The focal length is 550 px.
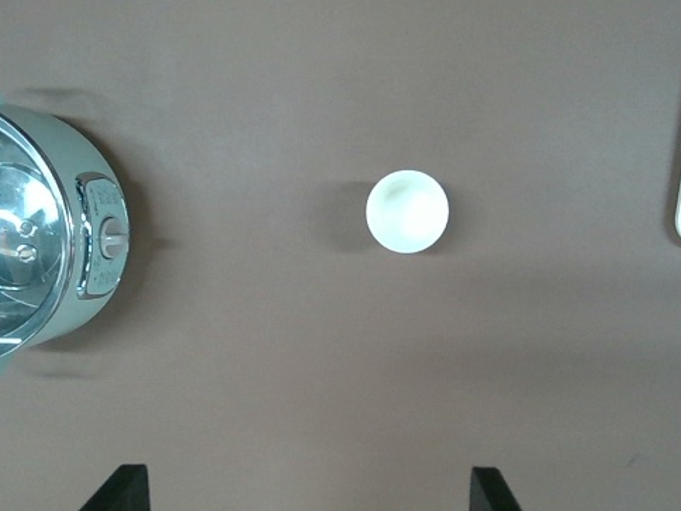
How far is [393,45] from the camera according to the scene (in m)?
0.58

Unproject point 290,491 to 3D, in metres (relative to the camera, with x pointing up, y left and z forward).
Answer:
(-0.282, 0.060, 0.632)

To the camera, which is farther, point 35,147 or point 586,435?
point 586,435

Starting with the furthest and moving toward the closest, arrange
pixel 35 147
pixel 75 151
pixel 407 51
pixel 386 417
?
pixel 386 417
pixel 407 51
pixel 75 151
pixel 35 147

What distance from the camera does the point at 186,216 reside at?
606 millimetres

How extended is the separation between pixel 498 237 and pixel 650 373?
23.4 cm

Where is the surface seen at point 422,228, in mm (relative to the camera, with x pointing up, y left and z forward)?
(25, -77, 515)

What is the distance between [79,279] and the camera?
49.9 cm

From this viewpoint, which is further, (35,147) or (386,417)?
(386,417)

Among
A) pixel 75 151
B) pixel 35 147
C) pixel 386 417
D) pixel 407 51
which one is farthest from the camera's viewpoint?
pixel 386 417

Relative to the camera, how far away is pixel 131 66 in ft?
1.95

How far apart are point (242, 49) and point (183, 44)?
2.48 inches

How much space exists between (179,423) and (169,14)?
17.76 inches

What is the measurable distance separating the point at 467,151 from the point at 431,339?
0.21 m

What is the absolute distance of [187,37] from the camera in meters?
0.59

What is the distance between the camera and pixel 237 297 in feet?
2.01

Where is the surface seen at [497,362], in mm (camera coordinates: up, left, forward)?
(-121, -177, 607)

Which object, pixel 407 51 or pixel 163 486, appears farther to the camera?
pixel 163 486

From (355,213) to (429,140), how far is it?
111 millimetres

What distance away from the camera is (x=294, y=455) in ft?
2.06

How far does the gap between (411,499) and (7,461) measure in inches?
19.27

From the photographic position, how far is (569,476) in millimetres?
616

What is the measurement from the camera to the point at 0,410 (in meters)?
0.64
